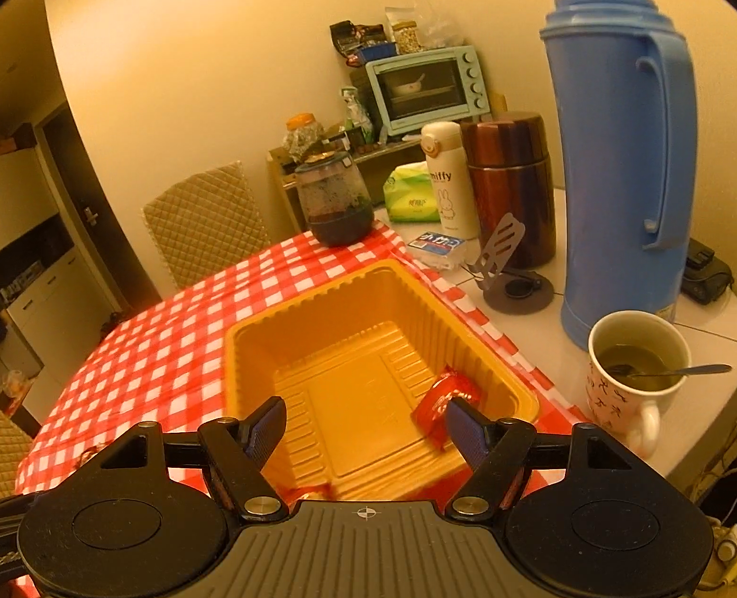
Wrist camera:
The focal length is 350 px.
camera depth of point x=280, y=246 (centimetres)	75.0
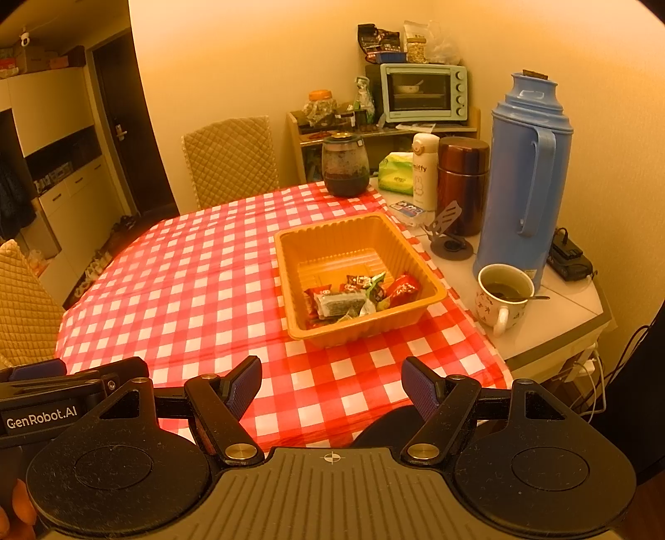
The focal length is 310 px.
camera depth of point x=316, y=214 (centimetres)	76.0
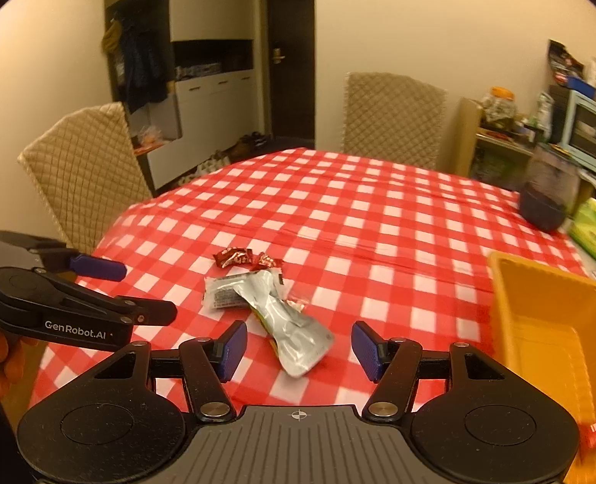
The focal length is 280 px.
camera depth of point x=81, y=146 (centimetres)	69.6
